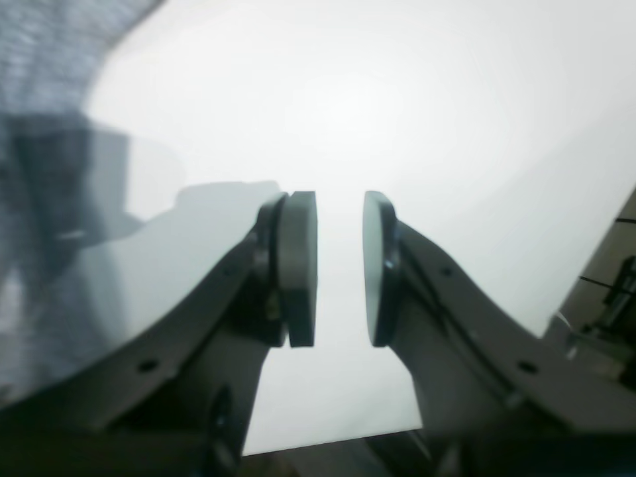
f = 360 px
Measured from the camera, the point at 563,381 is 2.0 inches away.
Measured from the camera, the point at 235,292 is 3.0 inches away.
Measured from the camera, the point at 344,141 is 7.0 inches away.
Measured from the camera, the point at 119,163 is 5.7 inches away.
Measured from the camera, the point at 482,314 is 2.6 inches away.
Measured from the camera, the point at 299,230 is 3.6 inches away.
